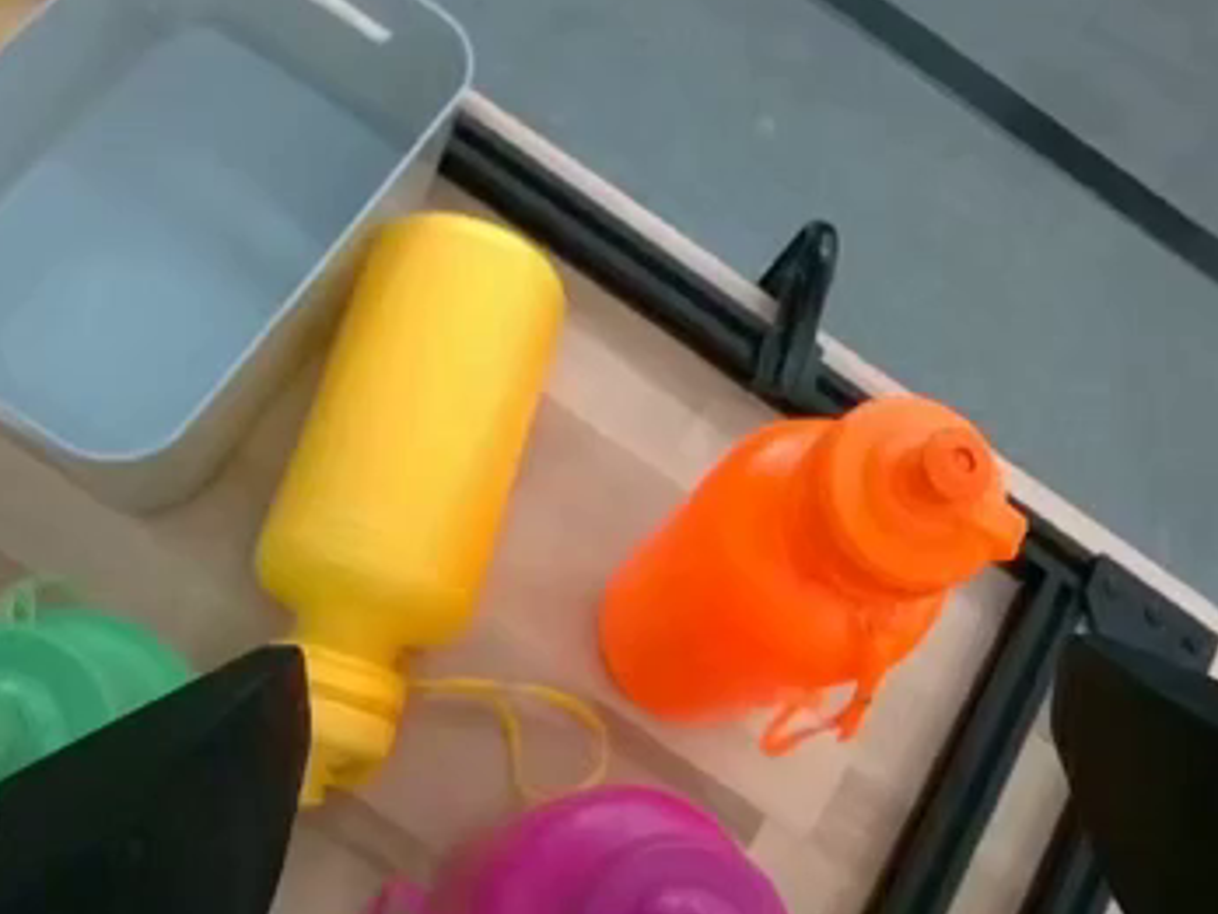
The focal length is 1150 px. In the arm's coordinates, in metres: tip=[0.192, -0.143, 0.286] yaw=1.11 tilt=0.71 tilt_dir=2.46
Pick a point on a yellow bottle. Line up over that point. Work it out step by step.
Yellow bottle: at (404, 446)
Spot straight below the gripper: (505, 826)
Offset right in the image ≈ -0.031 m
Offset up in the image ≈ 0.115 m
Image right, in the arm's axes = (cos(yaw), sin(yaw)) = (cos(1.11), sin(1.11)) = (0.445, 0.896)
Image up, in the arm's axes = (-sin(yaw), cos(yaw)) = (-0.896, 0.445)
Move = offset right × image right + offset up × image up = -0.031 × (0.445, 0.896) + 0.115 × (-0.896, 0.445) = (-0.117, 0.023) m
Goal = tip + move = (0.192, -0.143) + (-0.117, 0.023) = (0.075, -0.120) m
Distance to move = √((-0.117)² + 0.023²) = 0.119 m
Lined up before moving (within 0.02 m)? 0.119 ≥ 0.02, so no
